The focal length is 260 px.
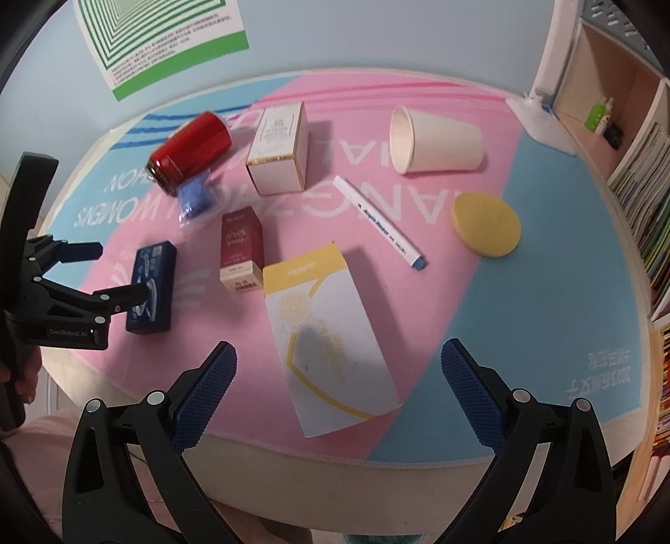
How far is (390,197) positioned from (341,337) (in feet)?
0.482

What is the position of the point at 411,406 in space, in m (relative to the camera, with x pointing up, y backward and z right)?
(-0.093, -0.157, 0.051)

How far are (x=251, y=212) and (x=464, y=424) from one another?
0.782ft

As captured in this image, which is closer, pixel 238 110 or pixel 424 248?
pixel 424 248

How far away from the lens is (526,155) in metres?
0.257

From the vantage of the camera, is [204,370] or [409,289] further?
[409,289]

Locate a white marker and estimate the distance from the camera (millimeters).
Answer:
(379,222), 214 millimeters

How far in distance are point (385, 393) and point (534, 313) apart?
15.3 cm

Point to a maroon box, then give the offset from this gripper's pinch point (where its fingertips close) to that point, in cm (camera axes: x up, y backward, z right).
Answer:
(242,247), offset (5.6, -5.9, -7.5)

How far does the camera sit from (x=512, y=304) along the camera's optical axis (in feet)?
0.588

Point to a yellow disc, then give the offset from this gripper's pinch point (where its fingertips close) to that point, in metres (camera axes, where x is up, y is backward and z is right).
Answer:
(486,230), offset (0.074, -0.074, 0.133)

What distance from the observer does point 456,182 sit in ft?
0.781

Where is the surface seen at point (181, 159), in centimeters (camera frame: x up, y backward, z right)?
(12.7, -22.9, -17.8)

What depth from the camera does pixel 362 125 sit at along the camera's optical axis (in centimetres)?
29.0

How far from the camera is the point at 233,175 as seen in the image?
10.55 inches

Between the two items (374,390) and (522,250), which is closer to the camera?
(374,390)

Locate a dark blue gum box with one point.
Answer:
[152,289]

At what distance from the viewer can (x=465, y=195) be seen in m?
0.222

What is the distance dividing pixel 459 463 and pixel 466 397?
111mm

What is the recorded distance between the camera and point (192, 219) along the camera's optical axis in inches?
9.64

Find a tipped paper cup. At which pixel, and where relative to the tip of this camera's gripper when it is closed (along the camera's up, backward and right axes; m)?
[434,140], offset (0.154, -0.068, 0.084)

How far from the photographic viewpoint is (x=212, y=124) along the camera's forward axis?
0.239m

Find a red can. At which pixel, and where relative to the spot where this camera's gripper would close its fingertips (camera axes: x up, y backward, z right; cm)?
(189, 153), offset (17.2, -10.4, -17.1)
